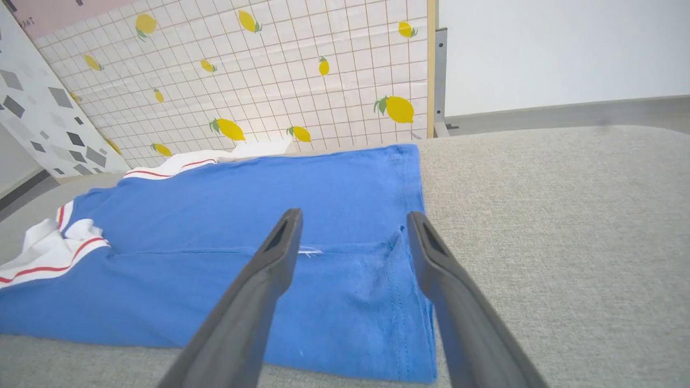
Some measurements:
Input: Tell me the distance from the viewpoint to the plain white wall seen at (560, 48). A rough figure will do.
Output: About 79 cm.
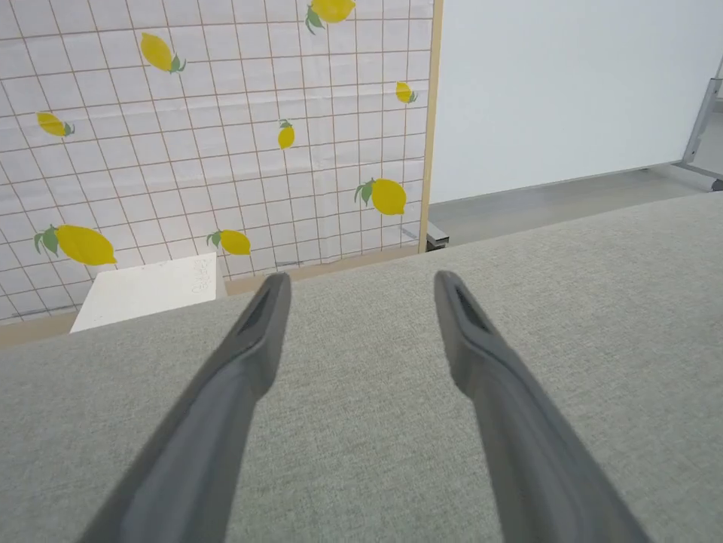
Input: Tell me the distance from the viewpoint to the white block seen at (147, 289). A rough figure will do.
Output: About 64 cm.
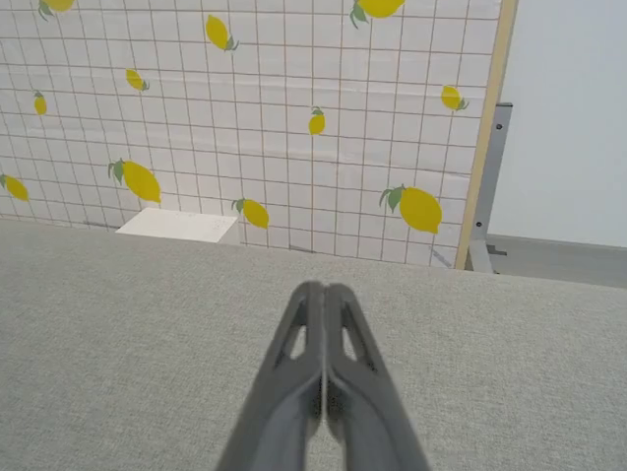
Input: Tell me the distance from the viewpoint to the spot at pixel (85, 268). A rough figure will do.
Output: About 44 cm.
